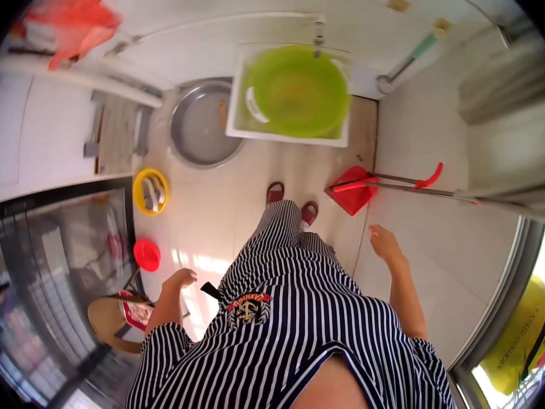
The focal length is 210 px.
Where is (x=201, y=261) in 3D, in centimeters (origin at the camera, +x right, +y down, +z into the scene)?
(-52.6, 41.9, 144.1)

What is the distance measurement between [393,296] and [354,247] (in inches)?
35.78

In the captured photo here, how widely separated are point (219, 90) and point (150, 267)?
1448 millimetres

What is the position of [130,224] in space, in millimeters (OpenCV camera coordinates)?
(-1132, 149, 1380)

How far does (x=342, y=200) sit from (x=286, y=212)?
0.57m

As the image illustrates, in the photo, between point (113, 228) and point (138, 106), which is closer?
point (138, 106)

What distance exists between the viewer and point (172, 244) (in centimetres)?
141.8

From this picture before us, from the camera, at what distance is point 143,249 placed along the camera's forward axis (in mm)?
1450

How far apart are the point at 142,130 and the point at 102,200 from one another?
71.2cm

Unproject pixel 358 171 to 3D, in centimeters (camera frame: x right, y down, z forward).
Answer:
(48.9, -19.2, 110.6)

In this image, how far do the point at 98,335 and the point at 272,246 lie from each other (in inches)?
62.51

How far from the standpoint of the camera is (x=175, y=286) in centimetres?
46.7

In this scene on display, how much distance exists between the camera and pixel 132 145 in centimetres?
112.2

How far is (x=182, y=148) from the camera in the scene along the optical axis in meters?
1.16

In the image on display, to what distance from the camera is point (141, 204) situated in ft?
4.01

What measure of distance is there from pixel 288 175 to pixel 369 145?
0.54 meters

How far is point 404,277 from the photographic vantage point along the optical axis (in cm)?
36.7

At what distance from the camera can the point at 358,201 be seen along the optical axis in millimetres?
1186

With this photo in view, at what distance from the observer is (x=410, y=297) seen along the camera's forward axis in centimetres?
33.5
